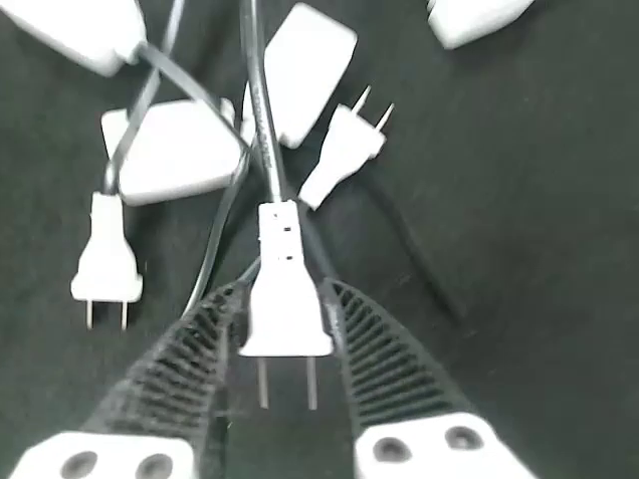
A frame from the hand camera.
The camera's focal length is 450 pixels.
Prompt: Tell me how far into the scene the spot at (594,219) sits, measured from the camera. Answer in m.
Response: It's 0.219 m away.

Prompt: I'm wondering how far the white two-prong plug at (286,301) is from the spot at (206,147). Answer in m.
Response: It's about 0.078 m.

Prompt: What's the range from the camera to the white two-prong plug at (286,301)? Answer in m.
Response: Maybe 0.118 m.

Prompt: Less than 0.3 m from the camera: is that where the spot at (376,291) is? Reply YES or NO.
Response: YES.

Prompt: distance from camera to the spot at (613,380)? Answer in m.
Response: Estimated at 0.217 m.

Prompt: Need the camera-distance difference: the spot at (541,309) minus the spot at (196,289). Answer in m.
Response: It's 0.031 m deeper.

